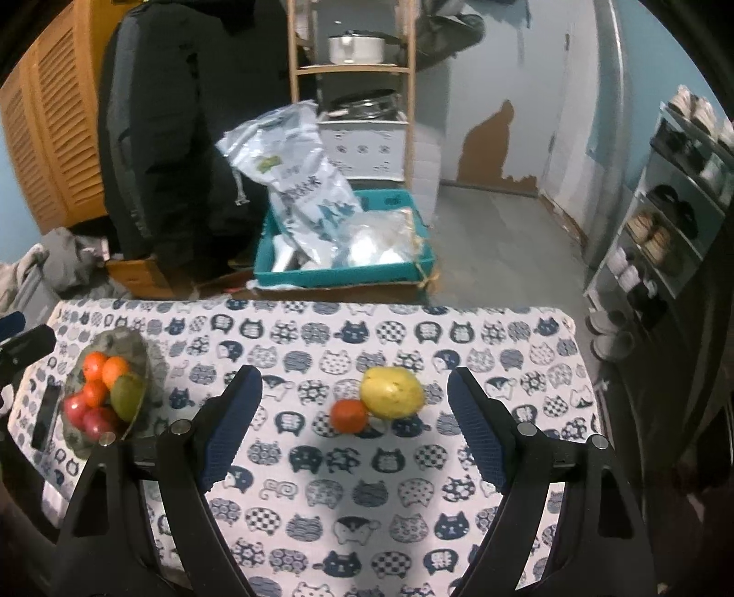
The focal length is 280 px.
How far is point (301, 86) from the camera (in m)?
0.628
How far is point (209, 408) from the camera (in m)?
0.080
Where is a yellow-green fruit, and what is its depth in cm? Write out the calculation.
Position in the image: (391, 392)
Opposite edges: (359, 393), (423, 393)
Apparent span = 423 − 359 = 64 px
Actual span ≈ 7.3 cm
Distance from the camera = focal length × actual span / apparent span = 280 × 7.3 / 64 = 31.9 cm
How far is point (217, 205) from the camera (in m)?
0.612
